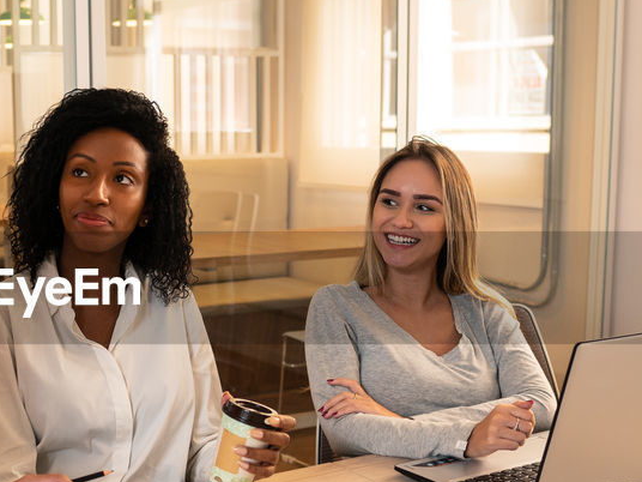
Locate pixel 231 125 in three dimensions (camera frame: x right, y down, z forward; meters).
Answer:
(-0.26, -0.33, 2.92)

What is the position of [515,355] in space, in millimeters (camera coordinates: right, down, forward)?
(377, 226, 2052)

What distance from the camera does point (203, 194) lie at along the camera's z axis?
2.86 m

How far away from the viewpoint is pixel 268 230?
3011 millimetres

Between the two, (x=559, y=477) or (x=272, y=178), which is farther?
(x=272, y=178)

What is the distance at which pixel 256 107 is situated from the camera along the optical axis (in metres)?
2.96

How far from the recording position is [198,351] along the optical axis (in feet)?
5.88

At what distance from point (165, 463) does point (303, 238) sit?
146cm

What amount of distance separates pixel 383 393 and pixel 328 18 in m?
1.49

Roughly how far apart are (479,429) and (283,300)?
5.00 feet

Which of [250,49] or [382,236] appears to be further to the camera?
[250,49]

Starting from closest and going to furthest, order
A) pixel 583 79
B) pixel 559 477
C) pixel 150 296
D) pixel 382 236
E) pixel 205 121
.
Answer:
pixel 559 477
pixel 150 296
pixel 382 236
pixel 205 121
pixel 583 79

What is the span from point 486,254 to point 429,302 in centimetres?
173

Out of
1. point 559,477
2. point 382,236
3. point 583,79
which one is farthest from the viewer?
point 583,79

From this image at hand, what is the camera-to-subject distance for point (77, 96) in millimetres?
1913

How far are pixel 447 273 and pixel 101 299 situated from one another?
0.75 meters

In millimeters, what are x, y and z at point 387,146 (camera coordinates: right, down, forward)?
(205, -298, 3314)

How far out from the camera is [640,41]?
13.0ft

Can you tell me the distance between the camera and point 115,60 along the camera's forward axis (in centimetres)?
265

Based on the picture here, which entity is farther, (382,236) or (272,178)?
(272,178)

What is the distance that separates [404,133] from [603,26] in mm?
1057

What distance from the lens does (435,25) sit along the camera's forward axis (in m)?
3.46

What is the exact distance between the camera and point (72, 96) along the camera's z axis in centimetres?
193
